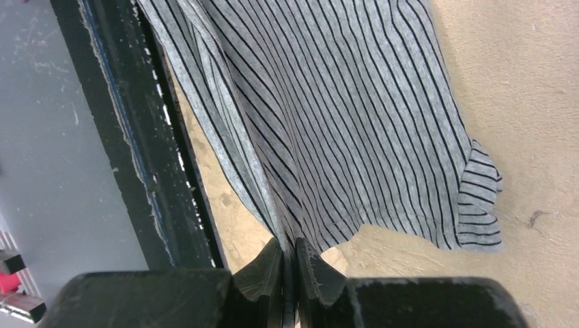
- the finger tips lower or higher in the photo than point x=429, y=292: higher
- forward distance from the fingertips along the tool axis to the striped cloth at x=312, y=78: 0.10 m
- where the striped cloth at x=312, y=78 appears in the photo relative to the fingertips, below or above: above
